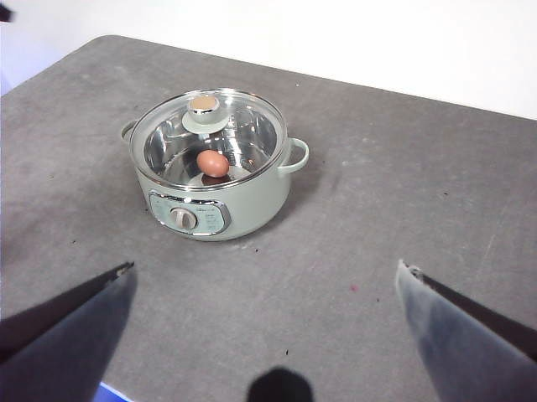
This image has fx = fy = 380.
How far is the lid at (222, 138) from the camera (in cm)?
57.2
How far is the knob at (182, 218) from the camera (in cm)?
56.2
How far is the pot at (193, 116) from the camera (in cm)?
56.1
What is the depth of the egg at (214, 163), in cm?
62.5
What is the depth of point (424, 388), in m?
0.457
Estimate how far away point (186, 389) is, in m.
0.464
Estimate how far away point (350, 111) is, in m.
0.823
